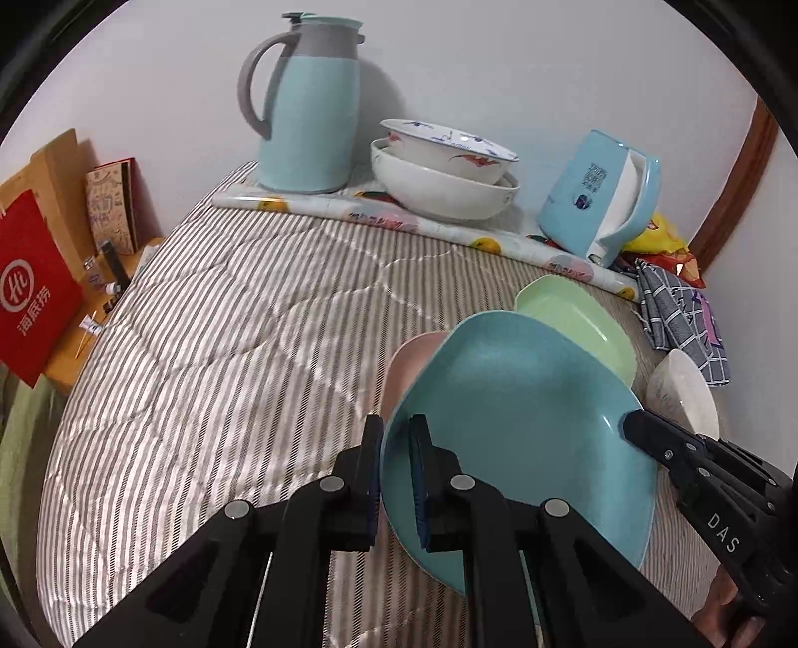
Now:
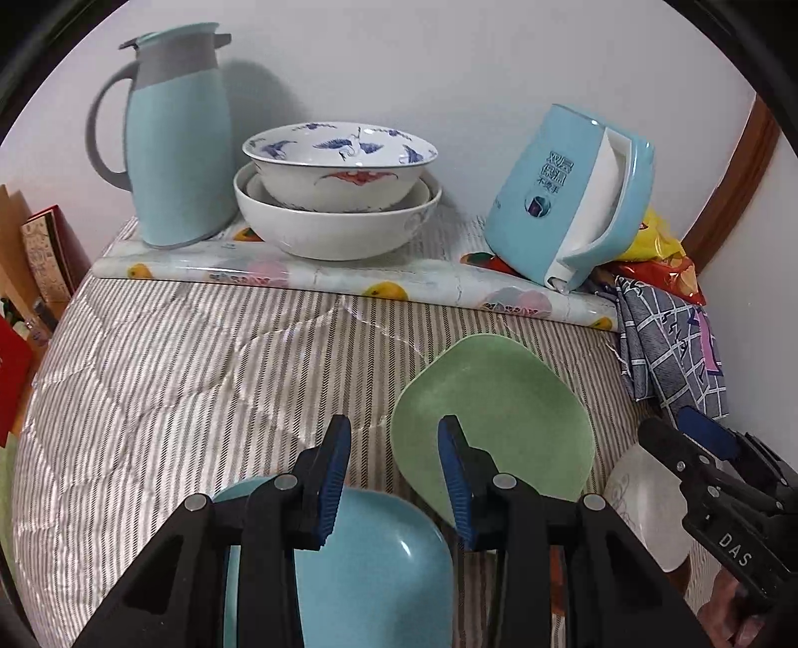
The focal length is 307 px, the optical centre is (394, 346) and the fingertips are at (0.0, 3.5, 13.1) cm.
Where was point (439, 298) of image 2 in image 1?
[520, 256]
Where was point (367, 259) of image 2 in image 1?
[468, 223]
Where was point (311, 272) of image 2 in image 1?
[434, 223]
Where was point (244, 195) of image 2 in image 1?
[386, 155]
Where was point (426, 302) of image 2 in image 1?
[511, 257]
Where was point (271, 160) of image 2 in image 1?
[412, 134]
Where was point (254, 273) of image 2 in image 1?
[389, 217]
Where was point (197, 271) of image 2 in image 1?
[337, 208]
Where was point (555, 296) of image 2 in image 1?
[595, 266]
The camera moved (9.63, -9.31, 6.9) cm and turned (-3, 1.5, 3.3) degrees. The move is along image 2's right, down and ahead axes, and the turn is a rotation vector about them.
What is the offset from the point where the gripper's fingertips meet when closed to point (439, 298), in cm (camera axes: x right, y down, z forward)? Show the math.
Match in image 1: (520, 256)
Lens distortion: too large to triangulate
Estimated depth ≈ 26.4 cm
Right of the camera = (x - centre x) * depth / focal length = (439 - 394) * 26.4 / 307 = 3.9 cm
Down from the camera = (y - centre y) * depth / focal length = (298 - 346) * 26.4 / 307 = -4.1 cm
From the fingertips = (right, down, depth) - fingertips = (3.9, -4.1, 26.4) - (0.0, 3.5, 13.1) = (3.9, -7.6, 13.3) cm
Is that point where the fingertips would close? no
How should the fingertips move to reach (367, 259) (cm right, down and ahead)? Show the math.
Match in image 1: (468, 223)
Lens distortion: too large to triangulate
Estimated depth ≈ 27.6 cm
Right of the camera ≈ -2.5 cm
Down from the camera ≈ -8.0 cm
From the fingertips = (right, down, depth) - fingertips = (-2.5, -8.0, 27.6) - (0.0, 3.5, 13.1) = (-2.5, -11.5, 14.5) cm
Is that point where the fingertips would close? no
